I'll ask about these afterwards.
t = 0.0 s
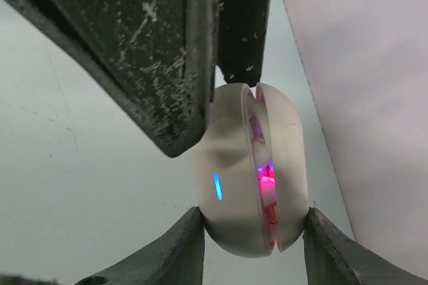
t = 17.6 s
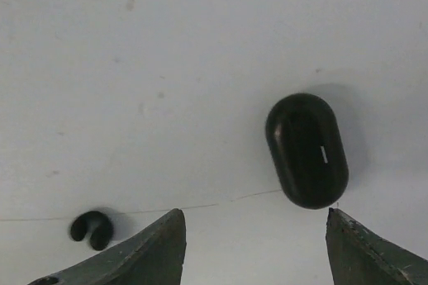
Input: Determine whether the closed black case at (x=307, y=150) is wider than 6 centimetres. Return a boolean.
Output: False
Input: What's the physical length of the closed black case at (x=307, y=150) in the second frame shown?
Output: Around 6.5 centimetres.
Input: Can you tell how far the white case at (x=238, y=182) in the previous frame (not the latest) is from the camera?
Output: Around 12.4 centimetres.
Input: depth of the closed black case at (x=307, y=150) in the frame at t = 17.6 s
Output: Around 19.1 centimetres.
